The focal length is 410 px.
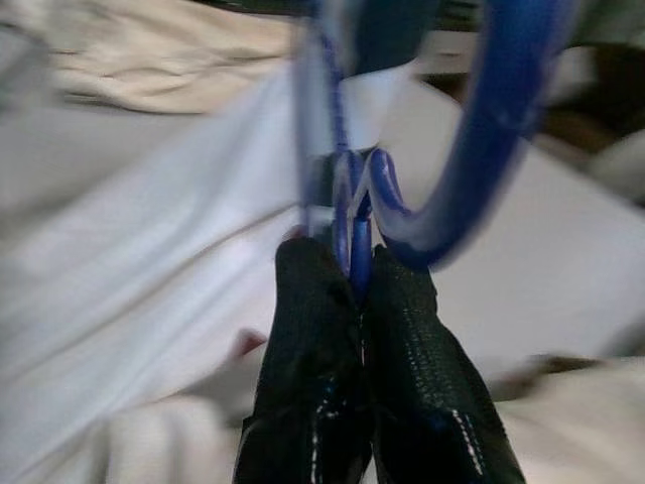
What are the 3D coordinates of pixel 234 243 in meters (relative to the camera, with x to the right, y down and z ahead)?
(-0.076, 0.006, 0.360)

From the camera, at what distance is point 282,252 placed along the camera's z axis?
3.38 inches

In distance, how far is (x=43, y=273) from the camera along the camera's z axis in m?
0.296

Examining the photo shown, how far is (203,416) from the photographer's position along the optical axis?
219 millimetres

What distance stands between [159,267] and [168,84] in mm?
318

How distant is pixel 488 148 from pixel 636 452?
18.6 centimetres

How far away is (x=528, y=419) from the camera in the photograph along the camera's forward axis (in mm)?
201

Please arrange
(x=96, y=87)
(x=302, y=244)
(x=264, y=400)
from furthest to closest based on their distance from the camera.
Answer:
1. (x=96, y=87)
2. (x=302, y=244)
3. (x=264, y=400)

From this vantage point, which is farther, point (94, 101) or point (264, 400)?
point (94, 101)

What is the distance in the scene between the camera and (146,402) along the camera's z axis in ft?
0.797

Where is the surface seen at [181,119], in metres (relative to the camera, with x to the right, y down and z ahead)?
(-0.171, -0.145, 0.505)

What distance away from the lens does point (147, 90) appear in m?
0.516

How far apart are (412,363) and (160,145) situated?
0.449 meters

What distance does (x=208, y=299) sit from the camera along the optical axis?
0.309 meters

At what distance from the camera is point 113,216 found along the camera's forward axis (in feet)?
1.163

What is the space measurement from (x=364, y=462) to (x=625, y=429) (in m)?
0.182

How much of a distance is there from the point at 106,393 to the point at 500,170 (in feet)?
0.850

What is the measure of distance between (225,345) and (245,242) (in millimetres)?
106

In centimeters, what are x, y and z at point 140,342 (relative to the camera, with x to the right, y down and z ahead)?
(-12.0, 7.1, 27.2)

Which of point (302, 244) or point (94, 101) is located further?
point (94, 101)

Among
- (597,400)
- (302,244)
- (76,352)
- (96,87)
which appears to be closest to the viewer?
(302,244)

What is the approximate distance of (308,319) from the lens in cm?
6.5

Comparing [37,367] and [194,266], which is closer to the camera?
[37,367]
